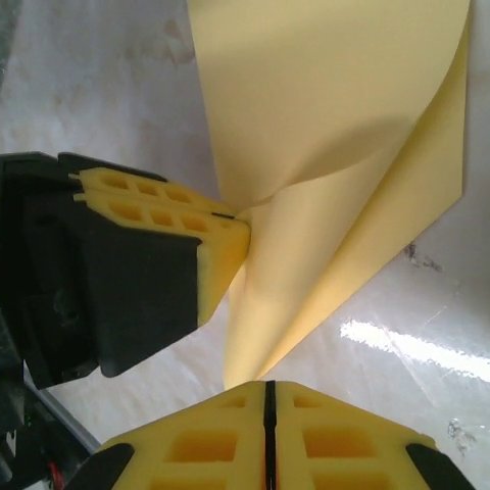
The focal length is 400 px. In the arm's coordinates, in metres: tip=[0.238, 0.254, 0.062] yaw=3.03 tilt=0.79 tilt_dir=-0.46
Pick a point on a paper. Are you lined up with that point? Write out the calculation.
Paper: at (334, 97)
Going straight down, the gripper lands at: (382, 334)
Error right in the picture ~ -0.020 m
Error up in the picture ~ 0.075 m
Picture right, in the arm's axes = (cos(yaw), sin(yaw)) = (cos(3.03), sin(3.03)) = (-0.994, 0.111)
Picture up, in the arm's axes = (-sin(yaw), cos(yaw)) = (-0.111, -0.994)
Move = error right * picture right + error up * picture up = -0.020 * (-0.994, 0.111) + 0.075 * (-0.111, -0.994) = (0.012, -0.077) m
New position = tip + move = (0.238, 0.254) + (0.012, -0.077) = (0.250, 0.177) m
Length of the move = sqrt(0.012**2 + (-0.077)**2) = 0.078 m
Lined up (within 0.02 m)? 0.078 >= 0.02, so no
